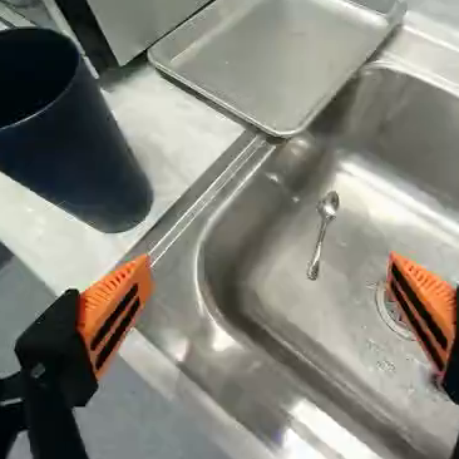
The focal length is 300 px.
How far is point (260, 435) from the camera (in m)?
0.22
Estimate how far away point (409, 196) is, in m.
0.53
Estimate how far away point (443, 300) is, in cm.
13.2
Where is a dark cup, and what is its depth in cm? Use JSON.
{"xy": [62, 148], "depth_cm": 17.9}
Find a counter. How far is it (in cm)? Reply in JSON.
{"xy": [162, 110], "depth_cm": 37.1}
